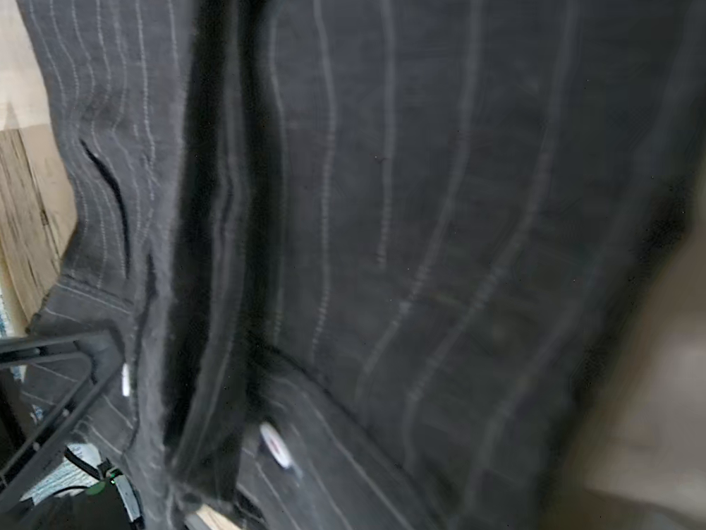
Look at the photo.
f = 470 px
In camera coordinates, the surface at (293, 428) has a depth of 11 cm.
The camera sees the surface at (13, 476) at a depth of 16 cm.
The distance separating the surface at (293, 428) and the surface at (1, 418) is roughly 15 cm.
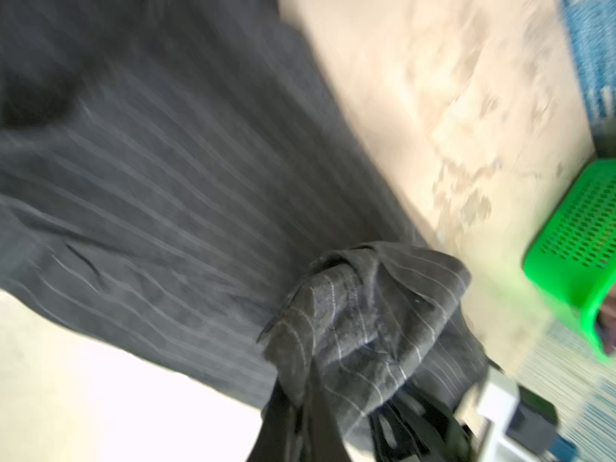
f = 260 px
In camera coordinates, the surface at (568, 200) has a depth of 40 cm.
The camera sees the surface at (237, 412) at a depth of 25 cm.
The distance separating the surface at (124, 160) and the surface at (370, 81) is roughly 17 cm.
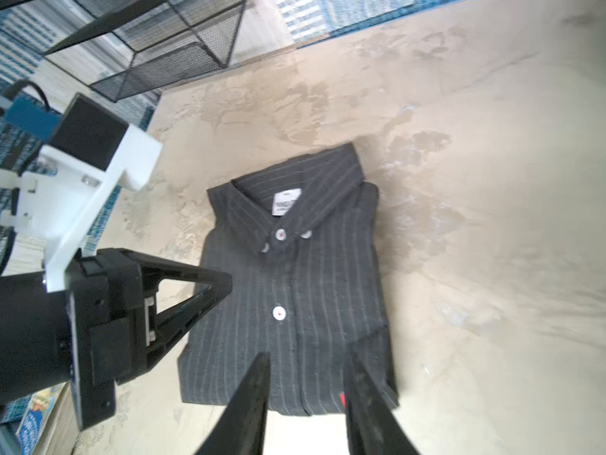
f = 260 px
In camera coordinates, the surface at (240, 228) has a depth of 31 cm.
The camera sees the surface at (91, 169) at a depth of 13 cm.
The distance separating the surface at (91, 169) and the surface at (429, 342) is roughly 26 cm.
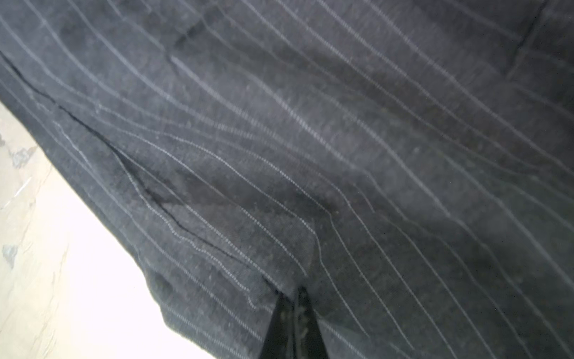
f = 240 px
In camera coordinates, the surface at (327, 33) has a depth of 11 cm.
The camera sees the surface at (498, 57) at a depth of 10 cm.
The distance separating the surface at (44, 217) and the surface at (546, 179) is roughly 30 cm.
